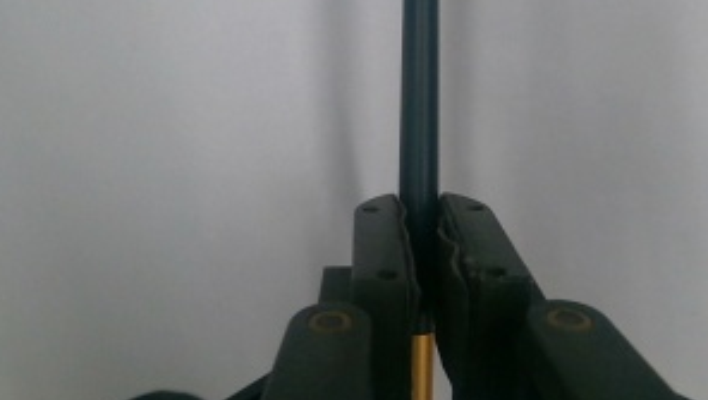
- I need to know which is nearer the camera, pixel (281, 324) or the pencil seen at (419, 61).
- The pencil seen at (419, 61).
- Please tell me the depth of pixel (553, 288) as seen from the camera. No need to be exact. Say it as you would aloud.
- One hundred forty-three millimetres.
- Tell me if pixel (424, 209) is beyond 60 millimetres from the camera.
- Yes.
